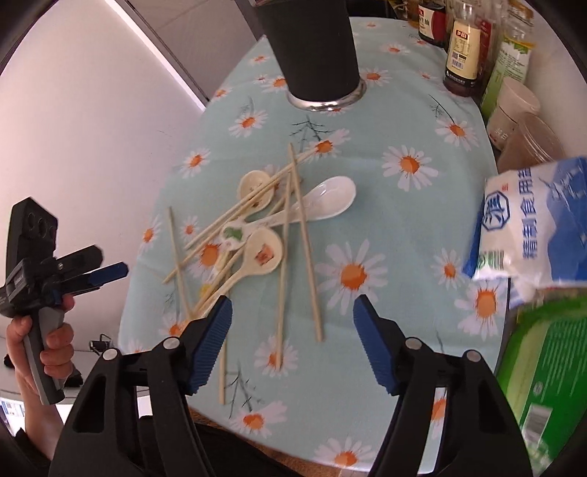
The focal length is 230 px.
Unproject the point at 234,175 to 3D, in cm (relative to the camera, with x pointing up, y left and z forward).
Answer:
(8.6, 7.0, 26.8)

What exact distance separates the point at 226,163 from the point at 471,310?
328mm

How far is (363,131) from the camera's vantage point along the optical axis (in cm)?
23.3

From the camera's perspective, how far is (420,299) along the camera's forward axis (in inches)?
6.54

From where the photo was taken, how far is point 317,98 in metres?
0.253

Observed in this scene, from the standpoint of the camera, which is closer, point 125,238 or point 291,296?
point 291,296

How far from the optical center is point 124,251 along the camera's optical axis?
1.185 m

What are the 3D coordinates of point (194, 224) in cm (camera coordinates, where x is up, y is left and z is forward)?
(2.4, 12.1, 26.5)

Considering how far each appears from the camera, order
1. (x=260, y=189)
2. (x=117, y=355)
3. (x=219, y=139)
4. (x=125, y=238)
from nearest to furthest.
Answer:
(x=117, y=355), (x=260, y=189), (x=219, y=139), (x=125, y=238)

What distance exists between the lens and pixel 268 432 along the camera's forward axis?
0.536 feet

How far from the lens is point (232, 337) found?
0.206 m

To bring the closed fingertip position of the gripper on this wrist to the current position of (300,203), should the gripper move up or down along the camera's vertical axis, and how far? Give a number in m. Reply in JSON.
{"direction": "up", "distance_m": 0.075}

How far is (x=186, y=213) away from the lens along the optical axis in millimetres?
276

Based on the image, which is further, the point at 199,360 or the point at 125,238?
the point at 125,238

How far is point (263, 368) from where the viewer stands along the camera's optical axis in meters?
0.188

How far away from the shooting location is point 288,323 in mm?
195

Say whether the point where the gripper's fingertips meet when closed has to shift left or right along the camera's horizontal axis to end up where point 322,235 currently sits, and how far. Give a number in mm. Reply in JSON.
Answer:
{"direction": "right", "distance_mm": 28}

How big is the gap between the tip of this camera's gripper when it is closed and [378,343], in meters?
0.061

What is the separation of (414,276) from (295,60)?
10.48 inches

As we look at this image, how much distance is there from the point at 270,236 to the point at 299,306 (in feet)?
0.229

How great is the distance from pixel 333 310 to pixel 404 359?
0.395ft

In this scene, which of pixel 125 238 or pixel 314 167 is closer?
pixel 314 167

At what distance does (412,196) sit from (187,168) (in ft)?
1.012

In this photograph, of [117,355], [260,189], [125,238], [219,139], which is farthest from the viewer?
[125,238]

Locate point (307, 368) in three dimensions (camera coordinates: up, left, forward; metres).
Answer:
(-0.110, -0.014, 0.177)

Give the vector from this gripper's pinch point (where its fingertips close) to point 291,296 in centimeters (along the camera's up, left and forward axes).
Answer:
(-1.2, 0.1, 7.3)

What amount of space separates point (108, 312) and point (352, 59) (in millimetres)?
1684
